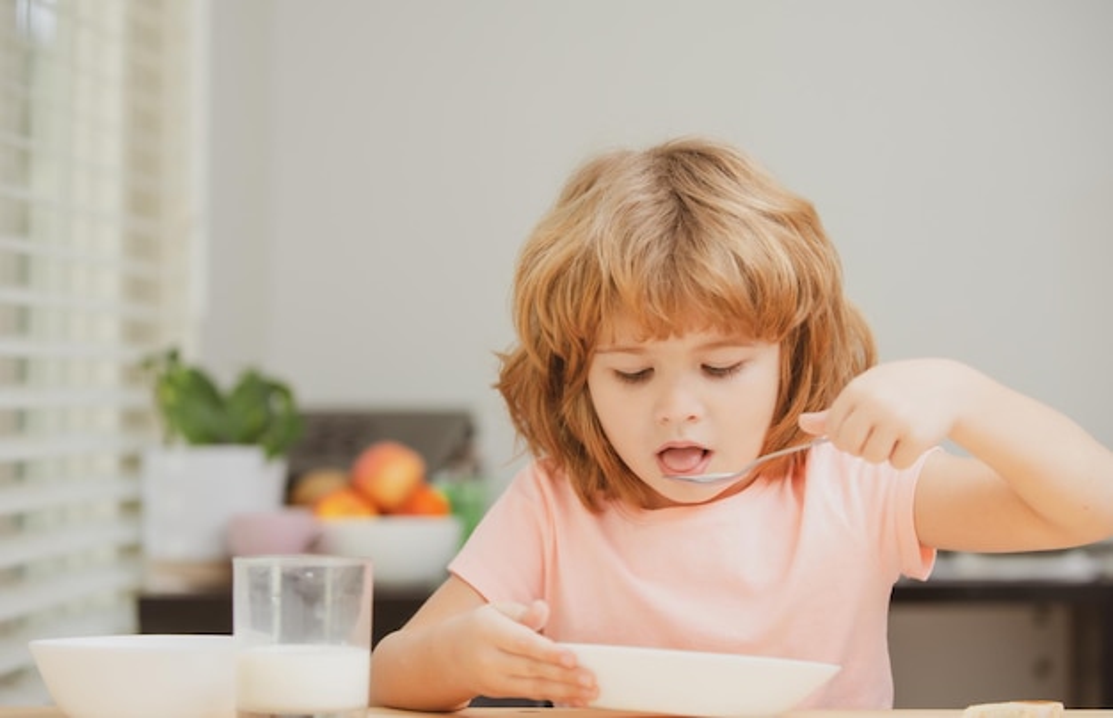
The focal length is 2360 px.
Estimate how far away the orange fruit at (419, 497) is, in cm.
319.9
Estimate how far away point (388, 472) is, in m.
3.199
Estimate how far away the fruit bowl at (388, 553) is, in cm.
298.3
